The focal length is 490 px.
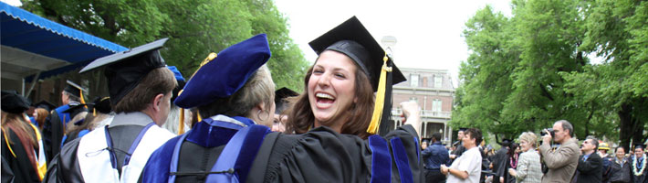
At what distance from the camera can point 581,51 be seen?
20625 mm

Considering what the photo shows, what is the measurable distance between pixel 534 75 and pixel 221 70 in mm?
21834

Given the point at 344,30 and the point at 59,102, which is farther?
the point at 59,102

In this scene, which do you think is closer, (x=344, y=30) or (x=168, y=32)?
(x=344, y=30)

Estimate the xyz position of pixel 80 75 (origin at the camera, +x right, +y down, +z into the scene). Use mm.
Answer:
(-7617, -500, 15344)

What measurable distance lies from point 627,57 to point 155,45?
58.3ft

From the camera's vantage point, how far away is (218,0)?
15703 mm

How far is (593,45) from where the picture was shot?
56.7ft

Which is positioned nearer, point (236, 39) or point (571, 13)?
point (236, 39)

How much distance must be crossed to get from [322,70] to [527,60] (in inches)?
842

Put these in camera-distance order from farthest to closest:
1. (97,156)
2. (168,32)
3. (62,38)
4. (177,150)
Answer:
(168,32), (62,38), (97,156), (177,150)

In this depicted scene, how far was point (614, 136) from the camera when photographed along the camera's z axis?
27172 mm

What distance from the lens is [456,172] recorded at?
7176 mm

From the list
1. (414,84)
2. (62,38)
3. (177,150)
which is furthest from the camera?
(414,84)

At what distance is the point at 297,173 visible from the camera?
5.59 feet

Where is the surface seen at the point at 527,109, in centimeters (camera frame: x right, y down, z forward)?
(953, 84, 2300)

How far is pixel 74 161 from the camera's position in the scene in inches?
98.5

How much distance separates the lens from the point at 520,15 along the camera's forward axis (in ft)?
74.9

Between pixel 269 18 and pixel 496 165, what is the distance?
1268 centimetres

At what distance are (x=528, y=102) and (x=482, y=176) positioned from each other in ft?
31.3

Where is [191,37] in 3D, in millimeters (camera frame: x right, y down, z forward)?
(-4446, -1818, 16406)

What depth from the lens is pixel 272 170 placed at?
1.71 metres

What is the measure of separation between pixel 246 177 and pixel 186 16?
14759 mm
